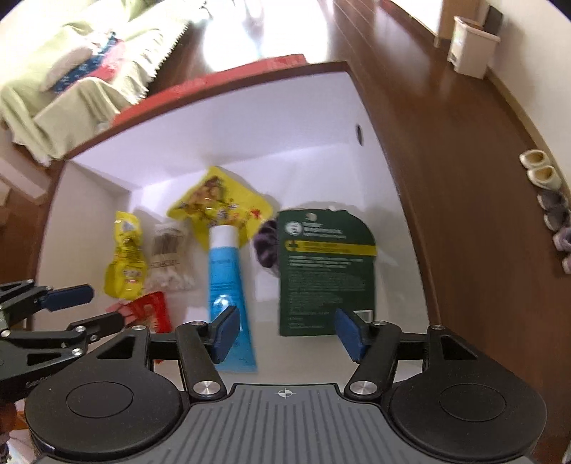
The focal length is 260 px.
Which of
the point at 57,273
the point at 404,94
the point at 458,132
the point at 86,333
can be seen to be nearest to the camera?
the point at 86,333

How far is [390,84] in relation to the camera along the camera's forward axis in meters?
1.237

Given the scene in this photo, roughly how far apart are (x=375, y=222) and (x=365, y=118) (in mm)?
91

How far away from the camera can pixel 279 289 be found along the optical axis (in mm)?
208

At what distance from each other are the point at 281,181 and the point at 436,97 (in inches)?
57.48

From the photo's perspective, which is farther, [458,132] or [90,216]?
[458,132]

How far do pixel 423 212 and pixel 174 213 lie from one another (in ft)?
3.147

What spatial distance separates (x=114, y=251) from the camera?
31.2cm

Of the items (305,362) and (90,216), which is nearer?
(305,362)

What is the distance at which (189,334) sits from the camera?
0.086 metres

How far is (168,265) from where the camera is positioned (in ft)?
0.827

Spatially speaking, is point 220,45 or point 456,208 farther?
point 220,45

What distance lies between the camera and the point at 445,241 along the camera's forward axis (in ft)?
2.957

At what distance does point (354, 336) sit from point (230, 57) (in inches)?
82.66

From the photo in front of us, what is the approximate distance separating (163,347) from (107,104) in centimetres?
139.6

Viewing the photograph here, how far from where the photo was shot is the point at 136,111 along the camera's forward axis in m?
0.408

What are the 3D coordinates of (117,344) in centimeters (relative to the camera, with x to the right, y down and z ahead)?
(-5.6, 3.2, 7.2)

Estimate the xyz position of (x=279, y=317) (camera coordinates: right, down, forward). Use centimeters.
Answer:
(-0.3, 5.4, 20.3)

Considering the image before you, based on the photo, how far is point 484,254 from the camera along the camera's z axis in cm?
85.3

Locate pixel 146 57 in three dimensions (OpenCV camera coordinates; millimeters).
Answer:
(-882, -1219, 1209)

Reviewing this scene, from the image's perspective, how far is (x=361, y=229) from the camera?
24.1cm

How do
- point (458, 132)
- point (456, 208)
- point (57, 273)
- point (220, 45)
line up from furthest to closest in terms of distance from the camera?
1. point (220, 45)
2. point (458, 132)
3. point (456, 208)
4. point (57, 273)

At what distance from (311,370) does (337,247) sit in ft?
0.367
